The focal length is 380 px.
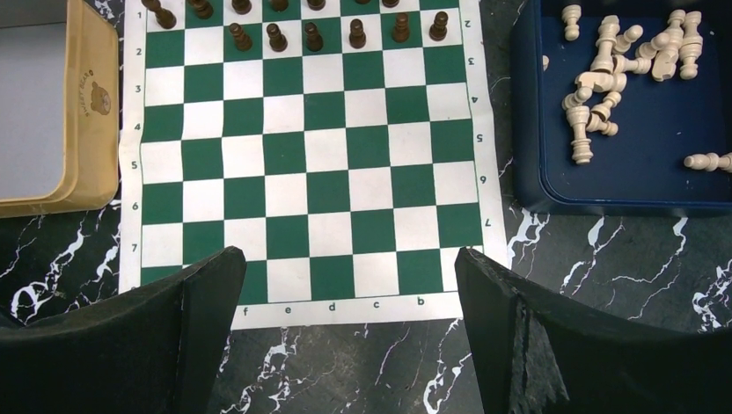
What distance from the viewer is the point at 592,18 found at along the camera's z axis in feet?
1.133

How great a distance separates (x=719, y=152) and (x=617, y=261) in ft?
0.434

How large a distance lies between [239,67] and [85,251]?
0.704 ft

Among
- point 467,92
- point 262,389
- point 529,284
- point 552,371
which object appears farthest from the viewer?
point 467,92

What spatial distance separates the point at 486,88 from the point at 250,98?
0.214 metres

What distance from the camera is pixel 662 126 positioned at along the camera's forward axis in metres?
0.331

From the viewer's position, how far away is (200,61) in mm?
355

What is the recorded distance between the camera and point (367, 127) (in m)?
0.340

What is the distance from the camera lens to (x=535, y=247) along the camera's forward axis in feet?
1.056

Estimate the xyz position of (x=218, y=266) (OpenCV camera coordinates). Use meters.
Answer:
(-0.048, 0.019, 0.123)

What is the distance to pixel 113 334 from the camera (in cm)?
7.2

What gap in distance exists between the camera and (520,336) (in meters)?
0.089

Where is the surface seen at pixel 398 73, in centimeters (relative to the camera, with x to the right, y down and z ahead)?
(3.0, -12.1, 34.6)

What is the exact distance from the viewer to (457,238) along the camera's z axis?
0.324 meters

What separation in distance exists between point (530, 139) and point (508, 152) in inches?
1.58

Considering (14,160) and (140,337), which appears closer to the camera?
(140,337)

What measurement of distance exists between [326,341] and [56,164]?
292 millimetres

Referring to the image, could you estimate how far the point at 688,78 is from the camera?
1.084 feet

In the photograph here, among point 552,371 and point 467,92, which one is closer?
point 552,371

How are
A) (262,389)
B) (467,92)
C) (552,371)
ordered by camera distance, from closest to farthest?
(552,371) → (262,389) → (467,92)

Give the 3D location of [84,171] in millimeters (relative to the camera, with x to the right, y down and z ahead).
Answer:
(-226, -28, 304)

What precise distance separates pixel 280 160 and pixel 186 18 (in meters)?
0.168

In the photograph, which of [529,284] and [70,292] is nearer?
[529,284]
